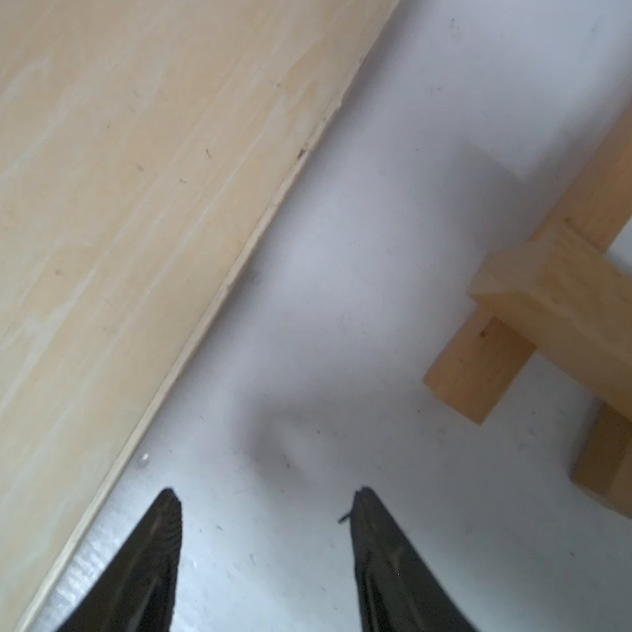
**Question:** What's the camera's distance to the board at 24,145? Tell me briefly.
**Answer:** 4.3 in or so.

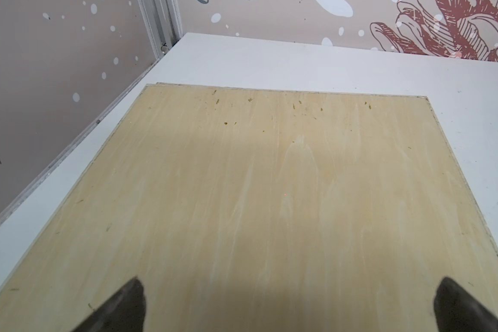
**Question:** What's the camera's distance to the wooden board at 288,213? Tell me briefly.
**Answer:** 8.1 in or so.

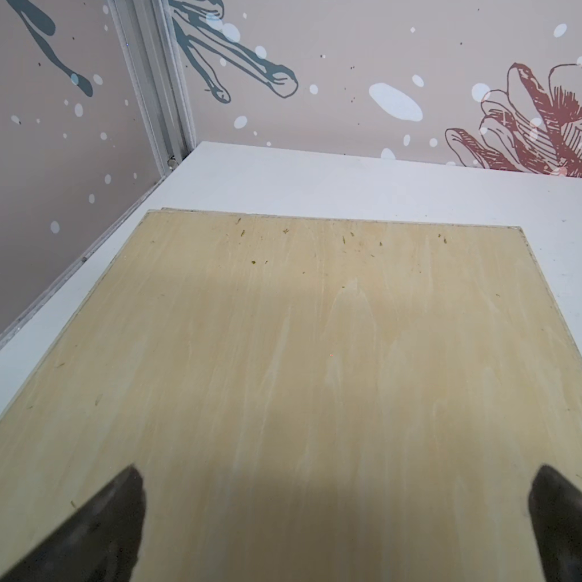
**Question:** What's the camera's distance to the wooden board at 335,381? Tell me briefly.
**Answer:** 8.2 in or so.

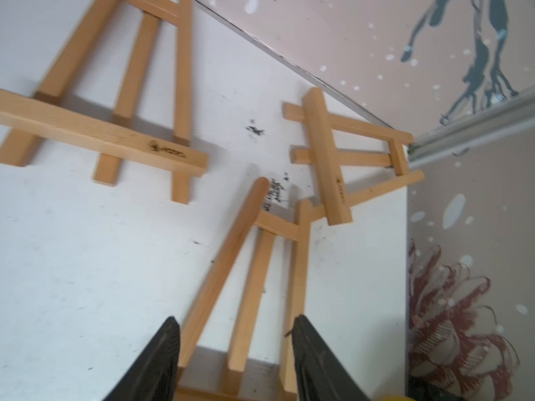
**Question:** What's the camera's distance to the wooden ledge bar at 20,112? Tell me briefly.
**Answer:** 7.3 in or so.

